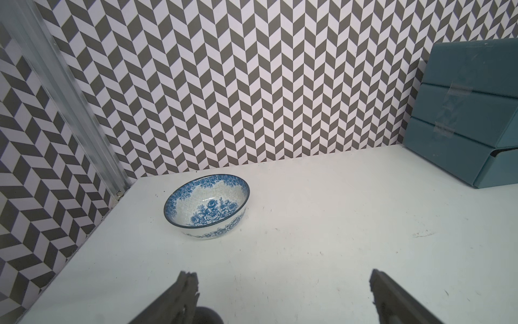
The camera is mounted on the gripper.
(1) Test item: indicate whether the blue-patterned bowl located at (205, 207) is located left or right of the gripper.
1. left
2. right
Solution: 1. left
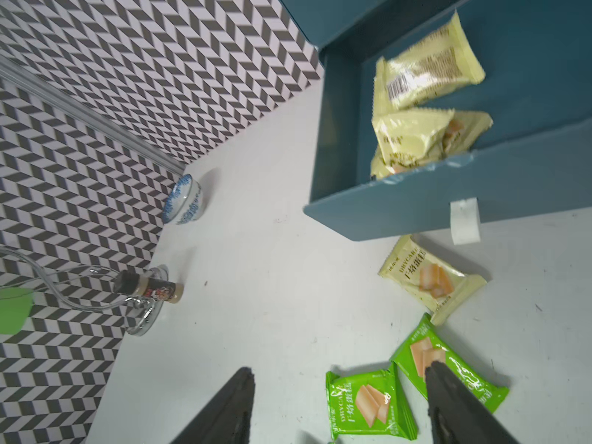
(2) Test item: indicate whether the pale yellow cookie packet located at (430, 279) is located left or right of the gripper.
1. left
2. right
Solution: 2. right
